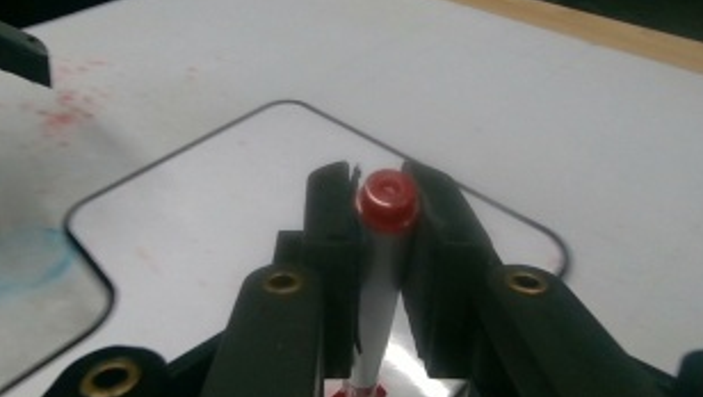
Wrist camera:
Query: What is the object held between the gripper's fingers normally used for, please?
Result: Writing or drawing
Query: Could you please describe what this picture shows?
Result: A dark gripper holds a white marker with red ends above a white surface that has a black-edged panel and some red and blue smudges.
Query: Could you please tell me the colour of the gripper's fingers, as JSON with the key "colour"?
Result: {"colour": "black"}
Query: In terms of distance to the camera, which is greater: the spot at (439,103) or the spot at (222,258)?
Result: spot at (439,103)
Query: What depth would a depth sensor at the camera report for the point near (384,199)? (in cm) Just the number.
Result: 8.8
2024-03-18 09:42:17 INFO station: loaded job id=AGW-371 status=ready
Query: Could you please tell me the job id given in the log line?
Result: The job id is AGW-371.
